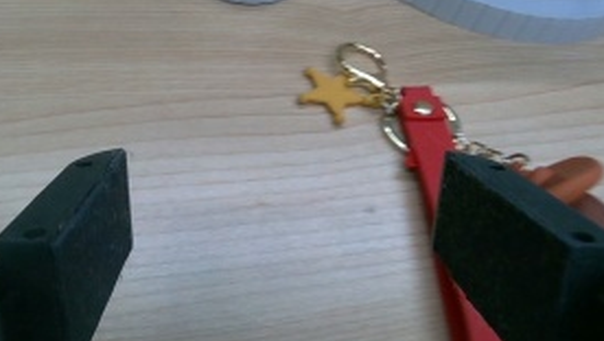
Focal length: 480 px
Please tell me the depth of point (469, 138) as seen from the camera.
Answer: 7.8 inches
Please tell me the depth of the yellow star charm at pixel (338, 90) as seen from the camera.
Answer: 7.7 inches
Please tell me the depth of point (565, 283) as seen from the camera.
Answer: 2.9 inches
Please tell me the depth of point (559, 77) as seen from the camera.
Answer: 9.0 inches
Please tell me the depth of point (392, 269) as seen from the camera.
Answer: 6.3 inches
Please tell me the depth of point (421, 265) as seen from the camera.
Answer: 6.4 inches
